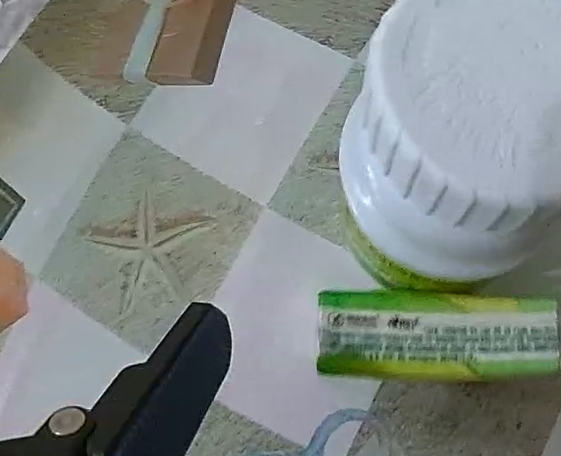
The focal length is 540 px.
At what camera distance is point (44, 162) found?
0.192m

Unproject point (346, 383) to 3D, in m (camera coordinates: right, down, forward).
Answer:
(0.020, 0.052, 0.172)

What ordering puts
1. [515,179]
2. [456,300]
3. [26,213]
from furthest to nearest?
1. [26,213]
2. [456,300]
3. [515,179]

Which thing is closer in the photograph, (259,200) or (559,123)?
(559,123)

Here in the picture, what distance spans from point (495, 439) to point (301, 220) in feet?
0.331

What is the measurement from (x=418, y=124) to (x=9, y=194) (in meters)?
0.167

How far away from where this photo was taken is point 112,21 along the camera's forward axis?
0.657ft

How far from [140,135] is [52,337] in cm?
8.1

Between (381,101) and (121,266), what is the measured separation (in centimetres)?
13.1

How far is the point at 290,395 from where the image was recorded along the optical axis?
173 mm

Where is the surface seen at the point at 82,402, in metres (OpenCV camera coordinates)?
(-0.074, 0.062, 0.177)

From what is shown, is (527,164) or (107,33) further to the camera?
(107,33)

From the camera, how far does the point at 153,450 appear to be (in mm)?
87

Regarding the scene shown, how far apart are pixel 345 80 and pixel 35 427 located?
17.8 centimetres

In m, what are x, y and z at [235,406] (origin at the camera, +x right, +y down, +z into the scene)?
(-0.018, 0.060, 0.174)

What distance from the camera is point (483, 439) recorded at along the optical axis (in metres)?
0.162

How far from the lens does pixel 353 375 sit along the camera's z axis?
130 millimetres

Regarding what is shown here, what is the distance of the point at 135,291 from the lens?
18.5 cm

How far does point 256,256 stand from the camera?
0.185 meters

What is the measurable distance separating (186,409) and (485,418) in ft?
0.360

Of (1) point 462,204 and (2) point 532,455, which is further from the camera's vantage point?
(2) point 532,455

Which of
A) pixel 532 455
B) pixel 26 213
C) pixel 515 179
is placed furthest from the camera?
pixel 26 213

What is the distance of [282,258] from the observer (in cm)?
18.4
